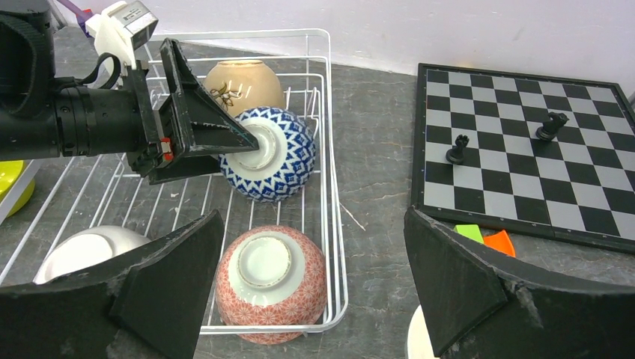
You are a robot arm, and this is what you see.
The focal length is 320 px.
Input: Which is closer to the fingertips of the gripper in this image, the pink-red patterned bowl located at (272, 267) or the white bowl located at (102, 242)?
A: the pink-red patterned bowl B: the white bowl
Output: A
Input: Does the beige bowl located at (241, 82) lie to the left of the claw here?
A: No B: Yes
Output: B
